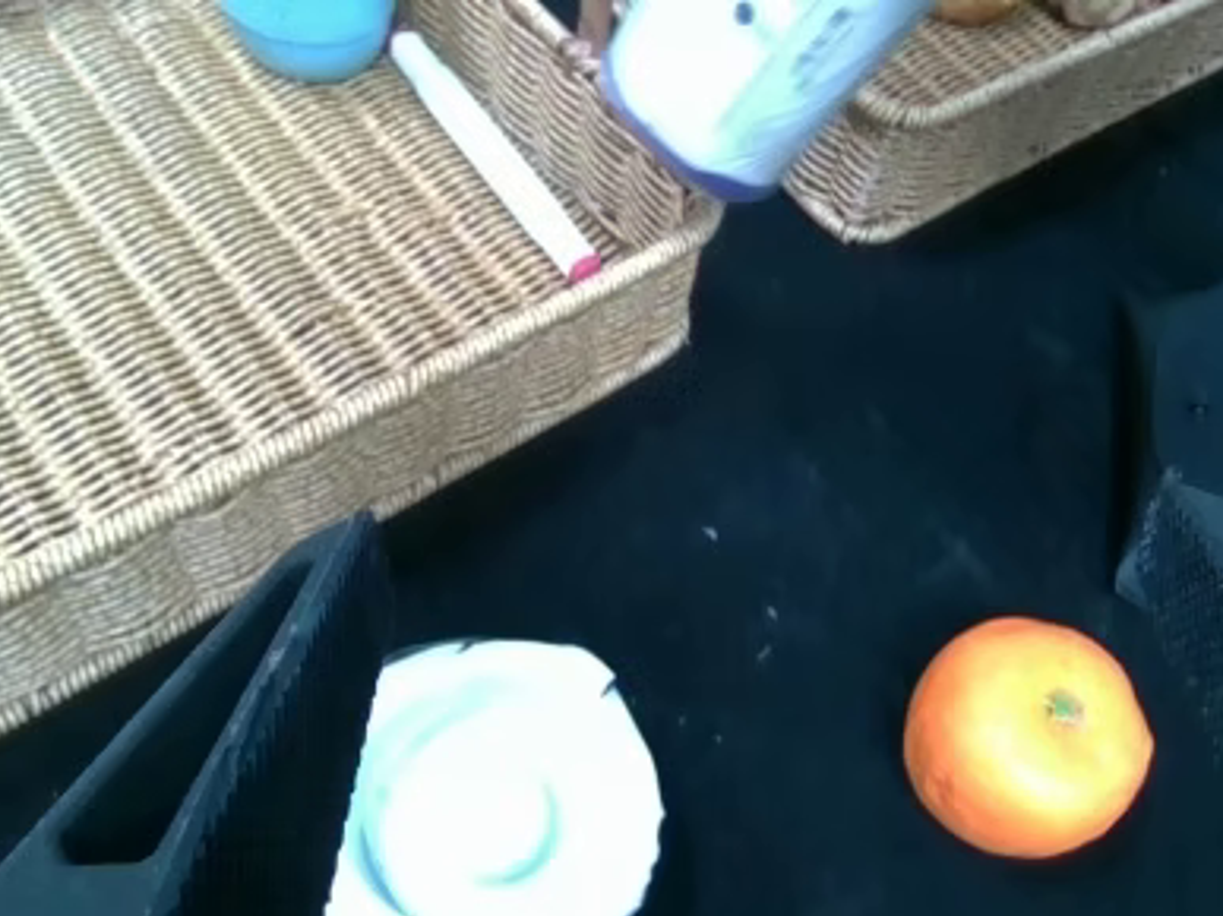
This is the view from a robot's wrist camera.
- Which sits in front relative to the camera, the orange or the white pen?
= orange
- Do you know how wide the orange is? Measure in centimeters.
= 7.3
